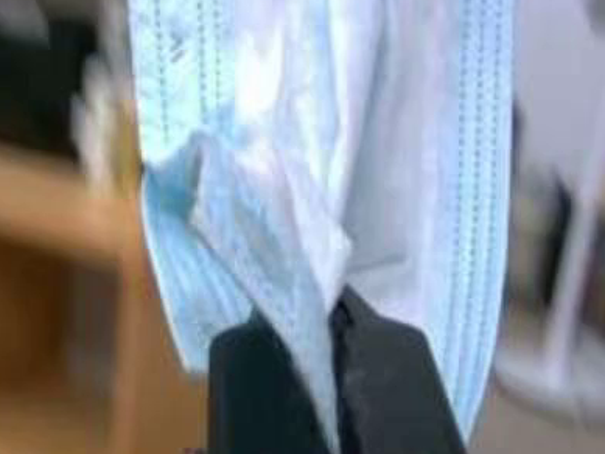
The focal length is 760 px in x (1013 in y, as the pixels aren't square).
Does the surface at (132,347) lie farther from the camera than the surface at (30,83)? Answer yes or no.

no

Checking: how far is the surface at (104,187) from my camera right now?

around 1045 millimetres

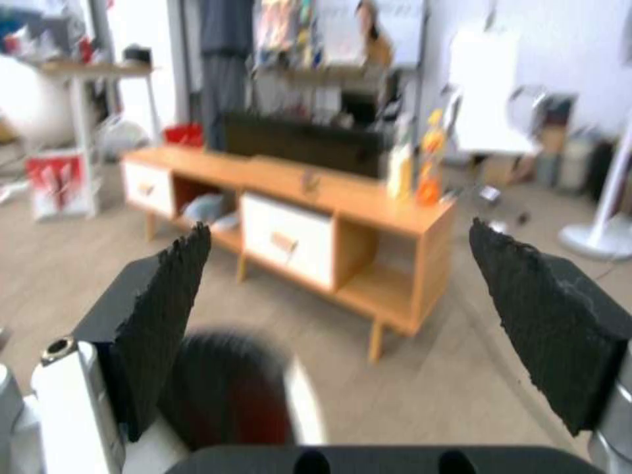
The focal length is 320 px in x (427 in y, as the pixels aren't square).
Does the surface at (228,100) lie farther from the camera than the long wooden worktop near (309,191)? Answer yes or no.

yes

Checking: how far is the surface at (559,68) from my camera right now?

around 3066 millimetres

